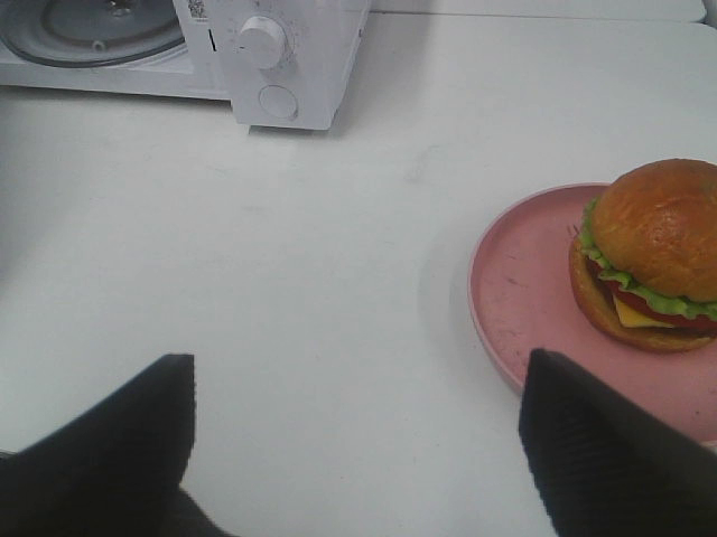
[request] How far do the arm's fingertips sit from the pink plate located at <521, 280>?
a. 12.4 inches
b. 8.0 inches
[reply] a. 12.4 inches
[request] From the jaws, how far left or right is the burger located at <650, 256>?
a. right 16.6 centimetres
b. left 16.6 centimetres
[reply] a. right 16.6 centimetres
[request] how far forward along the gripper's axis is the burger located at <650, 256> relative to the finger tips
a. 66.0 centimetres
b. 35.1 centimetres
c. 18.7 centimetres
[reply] c. 18.7 centimetres
